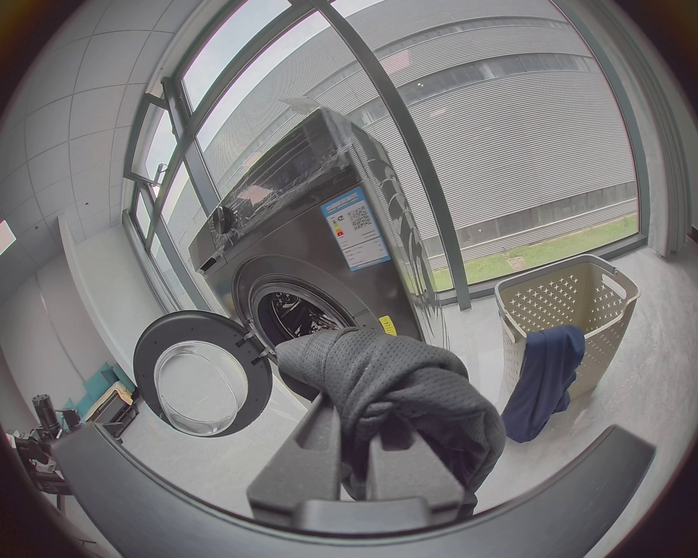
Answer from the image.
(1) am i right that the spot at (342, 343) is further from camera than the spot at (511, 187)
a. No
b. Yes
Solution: a
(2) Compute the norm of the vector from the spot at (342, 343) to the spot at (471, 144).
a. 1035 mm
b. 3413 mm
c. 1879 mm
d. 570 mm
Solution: a
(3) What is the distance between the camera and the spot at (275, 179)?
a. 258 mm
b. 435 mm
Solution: a
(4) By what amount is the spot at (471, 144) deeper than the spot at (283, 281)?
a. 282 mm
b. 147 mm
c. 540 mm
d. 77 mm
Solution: a
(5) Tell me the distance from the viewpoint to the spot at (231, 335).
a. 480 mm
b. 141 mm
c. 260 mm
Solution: a
